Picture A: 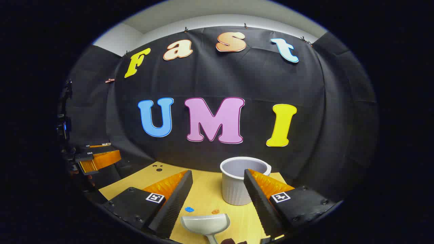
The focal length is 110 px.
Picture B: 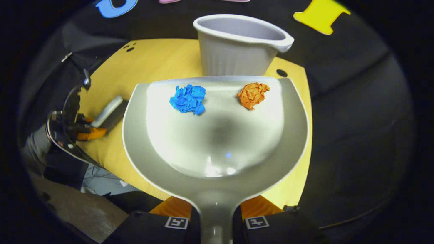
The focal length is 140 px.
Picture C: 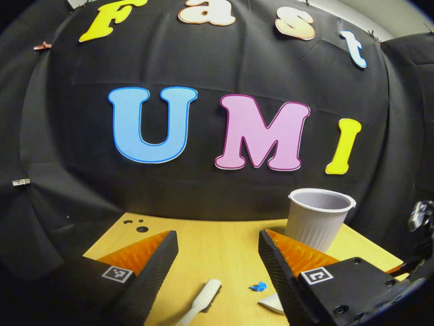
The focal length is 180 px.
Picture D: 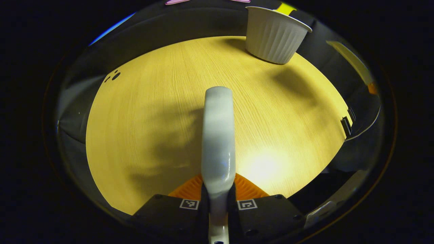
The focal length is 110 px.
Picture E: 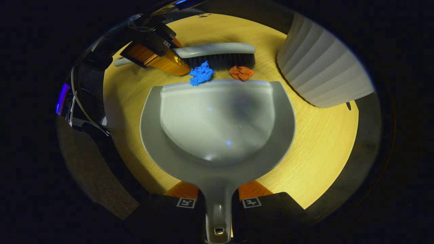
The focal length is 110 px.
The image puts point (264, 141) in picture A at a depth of 60.7 centimetres.
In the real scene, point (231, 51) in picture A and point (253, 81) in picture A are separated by 25.2 centimetres, point to point.
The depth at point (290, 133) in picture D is 16.9 centimetres.
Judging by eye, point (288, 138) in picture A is 57.8 centimetres from the camera.
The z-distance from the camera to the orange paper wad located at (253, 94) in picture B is 16.3 centimetres.
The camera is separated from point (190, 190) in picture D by 8.7 centimetres.
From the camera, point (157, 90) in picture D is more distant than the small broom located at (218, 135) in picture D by 10.0 centimetres.
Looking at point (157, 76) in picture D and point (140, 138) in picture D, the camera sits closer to point (140, 138) in picture D.
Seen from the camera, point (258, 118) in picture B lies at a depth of 16.4 centimetres.
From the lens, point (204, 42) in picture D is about 30.2 centimetres away.
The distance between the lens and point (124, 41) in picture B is 38.6 centimetres.
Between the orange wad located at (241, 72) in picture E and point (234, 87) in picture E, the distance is 3.3 centimetres.
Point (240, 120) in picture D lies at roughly 18.0 centimetres from the camera.
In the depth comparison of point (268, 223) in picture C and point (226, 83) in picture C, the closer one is point (226, 83) in picture C.
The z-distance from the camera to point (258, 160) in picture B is 14.3 centimetres.
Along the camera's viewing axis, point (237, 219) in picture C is 76.5 centimetres out.
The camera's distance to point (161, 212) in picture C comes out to 72.1 centimetres.
